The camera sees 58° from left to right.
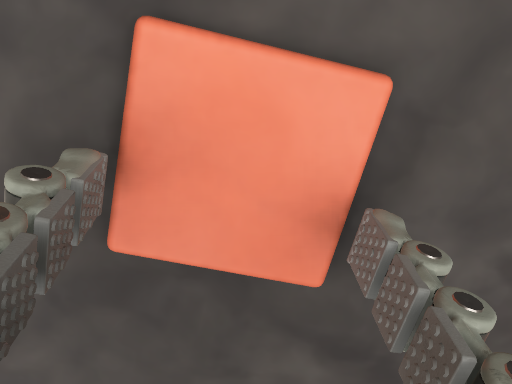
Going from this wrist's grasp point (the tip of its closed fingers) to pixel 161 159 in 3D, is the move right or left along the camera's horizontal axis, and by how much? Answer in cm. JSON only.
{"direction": "left", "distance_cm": 2.7}

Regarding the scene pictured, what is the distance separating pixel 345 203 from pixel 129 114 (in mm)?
85

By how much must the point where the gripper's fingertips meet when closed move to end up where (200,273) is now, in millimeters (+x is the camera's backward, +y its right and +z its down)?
(-45, -17, 24)

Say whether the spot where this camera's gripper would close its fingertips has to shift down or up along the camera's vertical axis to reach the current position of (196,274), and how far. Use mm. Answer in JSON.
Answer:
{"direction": "down", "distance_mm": 24}

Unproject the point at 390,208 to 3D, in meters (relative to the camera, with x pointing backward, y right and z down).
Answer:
(-0.185, 0.054, 0.007)

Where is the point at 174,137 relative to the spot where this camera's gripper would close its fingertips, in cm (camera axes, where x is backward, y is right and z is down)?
(-1.2, -2.2, -3.0)

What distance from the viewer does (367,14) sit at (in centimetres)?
15.5

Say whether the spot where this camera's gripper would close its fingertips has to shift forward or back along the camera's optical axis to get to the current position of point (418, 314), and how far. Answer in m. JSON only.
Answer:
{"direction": "back", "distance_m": 0.028}

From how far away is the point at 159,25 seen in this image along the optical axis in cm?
14.7

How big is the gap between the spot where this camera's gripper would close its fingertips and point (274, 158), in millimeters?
32

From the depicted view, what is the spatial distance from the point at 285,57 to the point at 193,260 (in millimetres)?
85

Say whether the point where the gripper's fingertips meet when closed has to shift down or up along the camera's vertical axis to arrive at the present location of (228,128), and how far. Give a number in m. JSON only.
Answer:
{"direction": "up", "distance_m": 0.033}

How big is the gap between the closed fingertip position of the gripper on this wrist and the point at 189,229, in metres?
0.03

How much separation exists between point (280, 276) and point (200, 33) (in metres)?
0.10

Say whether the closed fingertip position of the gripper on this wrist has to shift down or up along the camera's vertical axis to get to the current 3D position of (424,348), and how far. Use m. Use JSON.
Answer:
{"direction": "down", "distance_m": 0.027}

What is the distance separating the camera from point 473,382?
10.0 centimetres

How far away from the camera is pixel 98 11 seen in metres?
0.15

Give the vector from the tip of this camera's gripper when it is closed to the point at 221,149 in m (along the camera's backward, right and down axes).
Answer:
(-0.015, -0.005, -0.026)

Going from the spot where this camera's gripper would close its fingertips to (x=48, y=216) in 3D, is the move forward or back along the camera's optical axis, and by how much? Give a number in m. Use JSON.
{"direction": "back", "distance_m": 0.042}

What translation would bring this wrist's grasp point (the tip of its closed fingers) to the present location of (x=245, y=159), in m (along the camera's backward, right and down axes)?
(-0.016, 0.003, -0.023)
